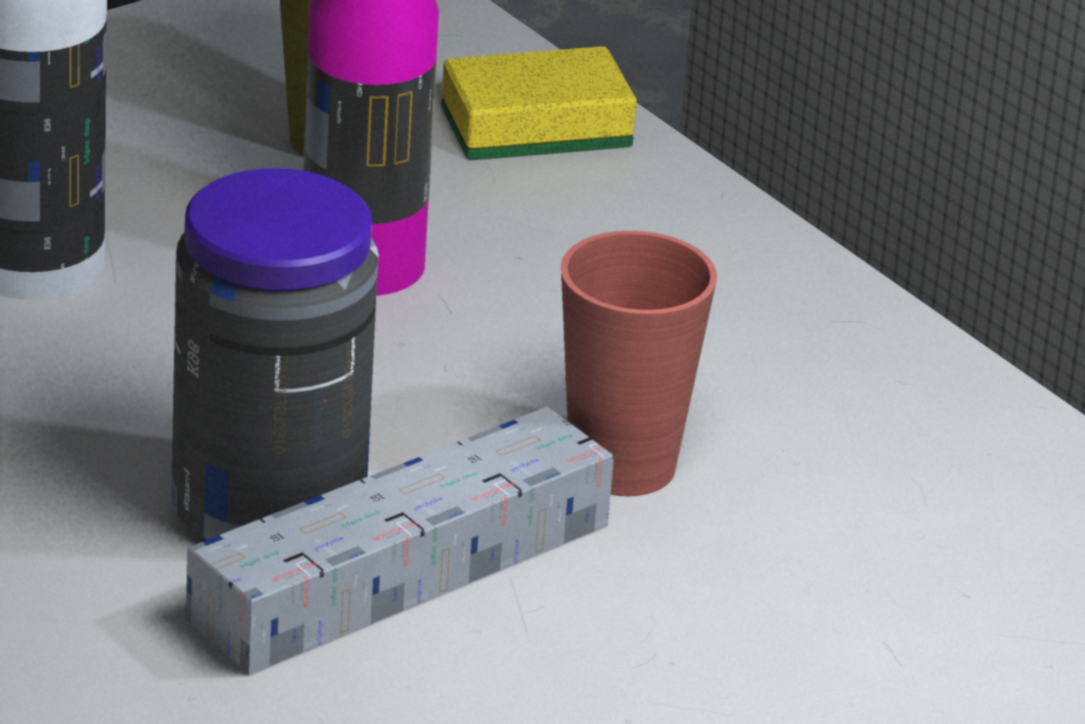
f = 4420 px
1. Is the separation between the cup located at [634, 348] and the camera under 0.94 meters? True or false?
False
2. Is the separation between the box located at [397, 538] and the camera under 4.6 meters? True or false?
True
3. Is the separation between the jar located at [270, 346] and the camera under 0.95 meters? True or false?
False
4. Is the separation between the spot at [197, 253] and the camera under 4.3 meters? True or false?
True
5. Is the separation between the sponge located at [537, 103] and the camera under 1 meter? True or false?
False
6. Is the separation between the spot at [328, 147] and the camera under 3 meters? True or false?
True
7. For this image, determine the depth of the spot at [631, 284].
1.97 meters
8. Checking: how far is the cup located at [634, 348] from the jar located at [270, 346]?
0.17 meters
